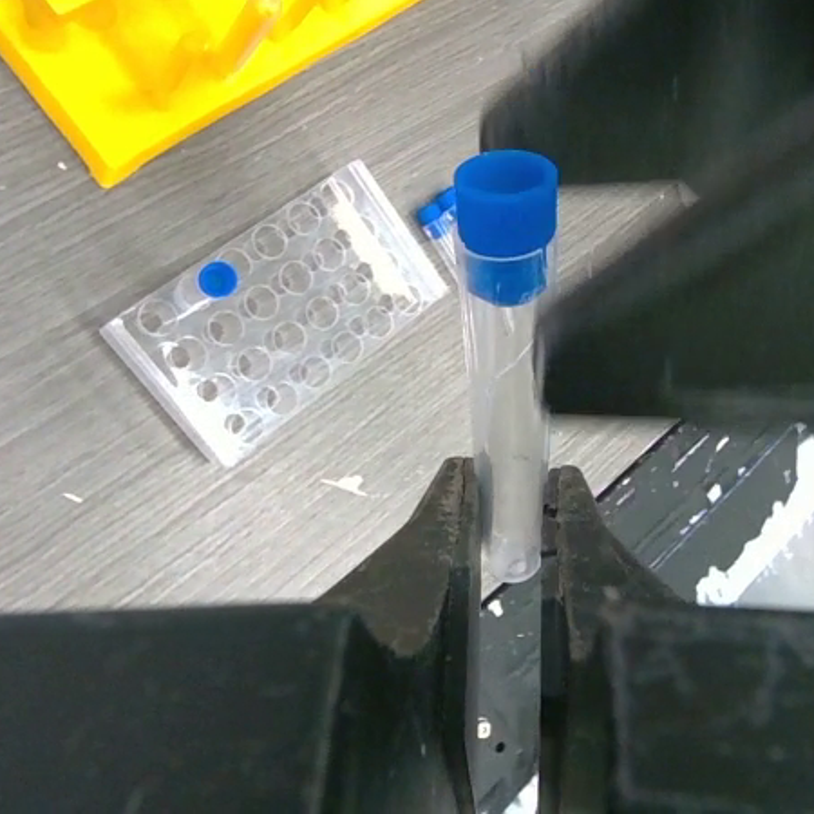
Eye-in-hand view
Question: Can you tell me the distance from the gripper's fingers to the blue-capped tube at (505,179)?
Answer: Roughly 6.6 cm.

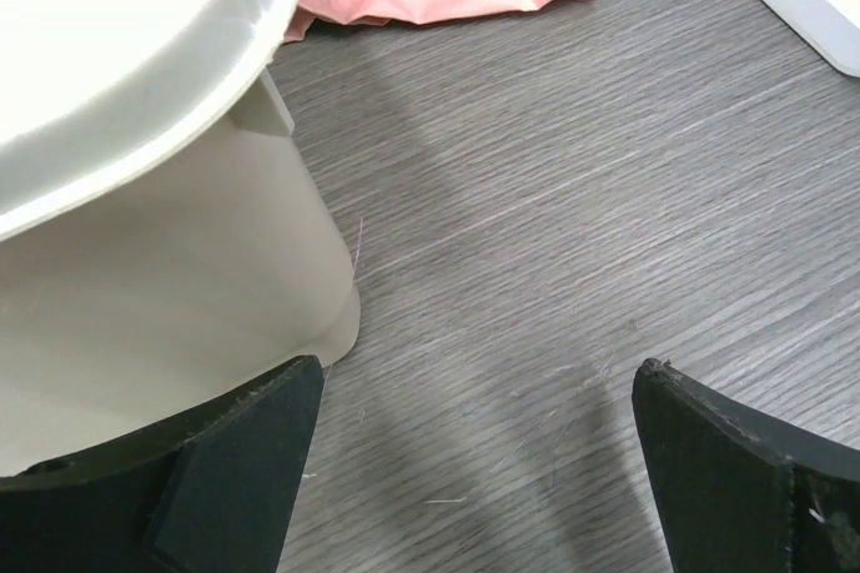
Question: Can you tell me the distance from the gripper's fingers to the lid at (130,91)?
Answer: Roughly 10.7 cm.

